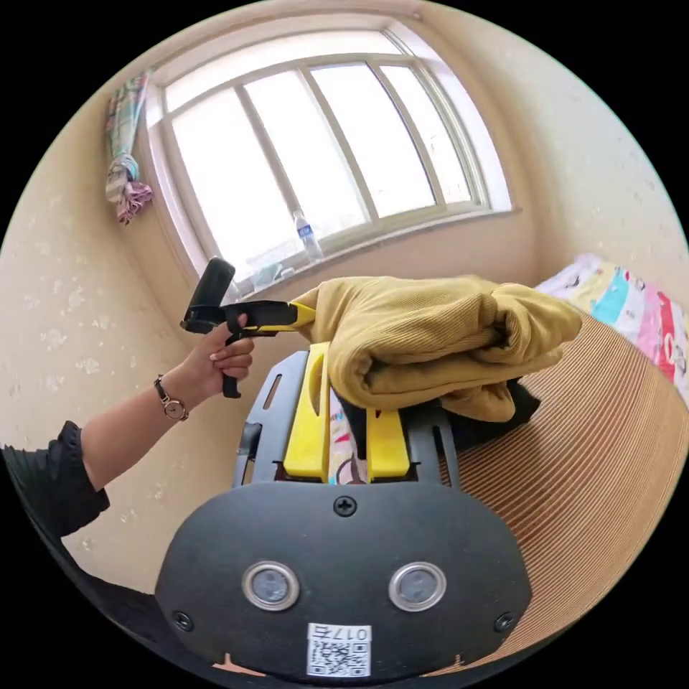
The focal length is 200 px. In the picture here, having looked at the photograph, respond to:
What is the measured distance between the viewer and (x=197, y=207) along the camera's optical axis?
725 millimetres

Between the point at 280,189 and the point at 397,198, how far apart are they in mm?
633

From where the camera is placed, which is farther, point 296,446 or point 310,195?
point 310,195

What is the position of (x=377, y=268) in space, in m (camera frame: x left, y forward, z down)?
(-0.159, 0.911, -0.404)

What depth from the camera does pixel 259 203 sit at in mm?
826

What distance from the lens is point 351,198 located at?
889 millimetres

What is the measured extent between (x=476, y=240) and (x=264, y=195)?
1151mm

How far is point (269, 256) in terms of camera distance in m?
0.955

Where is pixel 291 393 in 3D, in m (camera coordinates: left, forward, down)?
(0.024, 0.086, 0.018)

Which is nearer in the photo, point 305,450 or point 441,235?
point 305,450

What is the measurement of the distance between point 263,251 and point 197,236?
1.299 feet

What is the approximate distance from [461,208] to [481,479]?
1.352 metres

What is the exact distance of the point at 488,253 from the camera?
2.894 ft

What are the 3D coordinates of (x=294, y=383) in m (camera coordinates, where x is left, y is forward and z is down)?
(0.023, 0.091, 0.014)

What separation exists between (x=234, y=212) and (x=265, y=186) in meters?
0.213

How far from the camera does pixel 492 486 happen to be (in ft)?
0.728

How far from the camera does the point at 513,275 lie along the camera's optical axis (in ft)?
2.993

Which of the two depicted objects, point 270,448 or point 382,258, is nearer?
point 270,448

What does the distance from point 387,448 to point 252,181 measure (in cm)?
126.3

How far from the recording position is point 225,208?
2.639ft

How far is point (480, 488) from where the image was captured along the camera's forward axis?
22.9 cm
